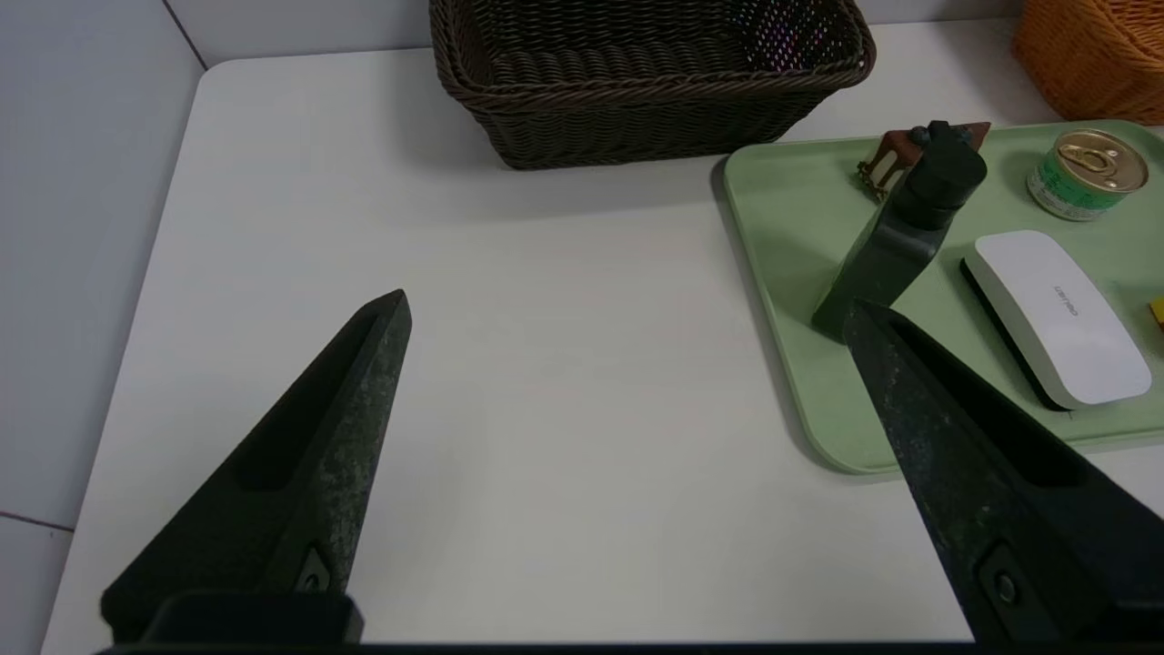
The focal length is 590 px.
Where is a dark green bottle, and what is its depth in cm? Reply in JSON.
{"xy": [898, 242], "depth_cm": 31.0}
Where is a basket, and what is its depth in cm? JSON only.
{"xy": [1088, 42], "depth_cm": 46.4}
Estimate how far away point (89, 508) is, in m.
0.330
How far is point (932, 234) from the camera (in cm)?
30.9
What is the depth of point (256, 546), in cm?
6.6
